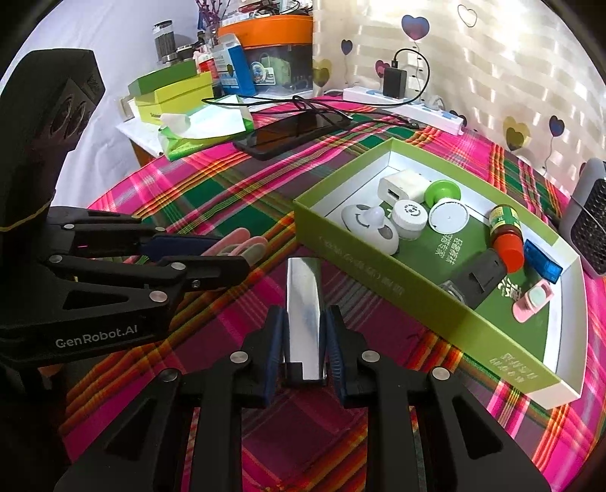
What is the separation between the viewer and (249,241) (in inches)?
5.57

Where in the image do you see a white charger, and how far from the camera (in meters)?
[401, 187], 0.166 meters

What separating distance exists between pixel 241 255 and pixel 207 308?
0.040m

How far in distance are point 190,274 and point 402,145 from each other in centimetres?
21.5

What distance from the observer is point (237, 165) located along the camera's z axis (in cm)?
24.0

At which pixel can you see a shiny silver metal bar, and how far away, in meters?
(305, 302), 0.122 meters

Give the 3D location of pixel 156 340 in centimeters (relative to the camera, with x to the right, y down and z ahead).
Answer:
(-5.5, 3.3, 7.1)

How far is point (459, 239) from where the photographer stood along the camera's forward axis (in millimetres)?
157

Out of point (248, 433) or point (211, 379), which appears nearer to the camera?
point (211, 379)

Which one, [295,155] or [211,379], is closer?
[211,379]

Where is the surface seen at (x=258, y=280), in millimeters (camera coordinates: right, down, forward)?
(-27, 17, 145)

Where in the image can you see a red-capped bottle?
(505, 234)

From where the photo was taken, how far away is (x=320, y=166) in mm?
228

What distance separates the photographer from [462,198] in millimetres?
181

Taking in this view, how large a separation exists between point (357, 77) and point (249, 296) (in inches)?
23.70

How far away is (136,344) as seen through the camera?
0.064 metres

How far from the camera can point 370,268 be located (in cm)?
12.3

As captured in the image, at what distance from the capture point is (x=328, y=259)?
0.148 metres

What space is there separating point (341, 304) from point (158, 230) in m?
0.121

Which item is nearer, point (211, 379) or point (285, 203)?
point (211, 379)
